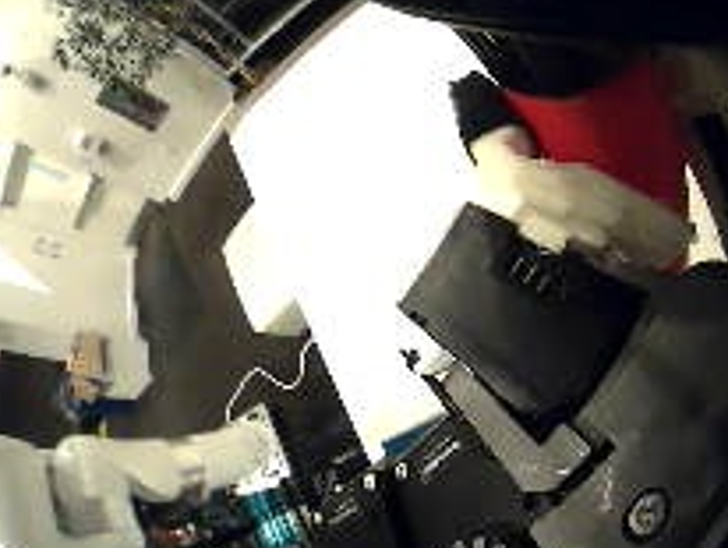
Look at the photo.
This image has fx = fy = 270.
[request] Would you say the surface at column 390, row 210 sits under 0.34 meters away from the camera? (yes/no)
[reply] no
[request] The surface at column 206, row 231: less than 5 meters from camera? (yes/no)
[reply] yes
[request] What is the Euclidean distance between the surface at column 206, row 231 and the surface at column 167, row 390? Give it in meters. Reply in plain English.
[reply] Straight line: 1.48 meters.
[request] Can you tell how far the surface at column 167, row 390 is from the camera? Give it in meters. Reply in plain English.
[reply] Depth: 1.78 meters.
